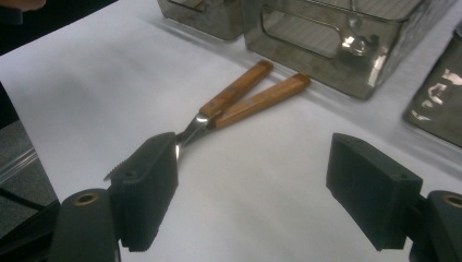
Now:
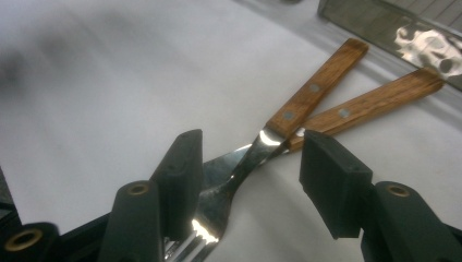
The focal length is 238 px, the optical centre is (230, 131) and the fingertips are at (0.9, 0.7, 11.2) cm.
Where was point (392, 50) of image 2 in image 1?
[287, 65]
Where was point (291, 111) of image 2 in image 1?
[214, 102]
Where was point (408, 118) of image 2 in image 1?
[294, 103]
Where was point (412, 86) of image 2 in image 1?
[291, 83]
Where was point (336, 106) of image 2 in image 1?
[247, 99]
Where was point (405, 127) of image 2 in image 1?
[292, 108]
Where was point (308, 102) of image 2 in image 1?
[226, 97]
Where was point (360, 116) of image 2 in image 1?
[258, 103]
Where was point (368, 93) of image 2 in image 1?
[265, 89]
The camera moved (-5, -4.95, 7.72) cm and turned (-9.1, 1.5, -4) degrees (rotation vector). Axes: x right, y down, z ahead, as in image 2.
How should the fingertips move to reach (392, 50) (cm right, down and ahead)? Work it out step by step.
Same point in image 1: (287, 65)
Lens distortion: small
Without the rotation = (287, 65) rotated by (9.1, -1.5, 4) degrees = (290, 27)
Parallax in x = 290 − 392 = -102 px
Pixels from centre = 290 − 230 = 60 px
Depth = (focal length × move right − pixels from centre × move ahead) ÷ parallax = (238 × (-5) − 60 × 7.72) ÷ (-102) = (-1190 − 463.2) ÷ (-102) = -1653.2 ÷ (-102) = 16.2 cm
Right of the camera ≈ 11.2 cm
Down from the camera ≈ -5.5 cm
Offset = (right, down, depth) − fingertips = (11.2, -5.5, 16.2) − (0.9, 0.7, 11.2) = (10.3, -6.2, 5.0) cm
Between the fingers? no
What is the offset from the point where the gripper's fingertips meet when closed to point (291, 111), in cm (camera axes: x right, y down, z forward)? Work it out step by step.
Same point in image 1: (214, 102)
Lens distortion: small
Without the rotation = (214, 102) rotated by (9.1, -1.5, 4) degrees = (211, 61)
Parallax in x = 211 − 291 = -80 px
Pixels from centre = 211 − 230 = -19 px
Depth = (focal length × move right − pixels from centre × move ahead) ÷ parallax = (238 × (-5) − (-19) × 7.72) ÷ (-80) = (-1190 − (-146.68)) ÷ (-80) = -1043.32 ÷ (-80) = 13.0 cm
Right of the camera = (x − centre x) × depth ÷ focal length = (291 − 230) × 13.0 ÷ 238 = 3.3 cm
Down from the camera = (y − centre y) × depth ÷ focal length = (111 − 131) × 13.0 ÷ 238 = -1.1 cm
Offset = (right, down, depth) − fingertips = (3.3, -1.1, 13.0) − (0.9, 0.7, 11.2) = (2.4, -1.8, 1.8) cm
Between the fingers? no
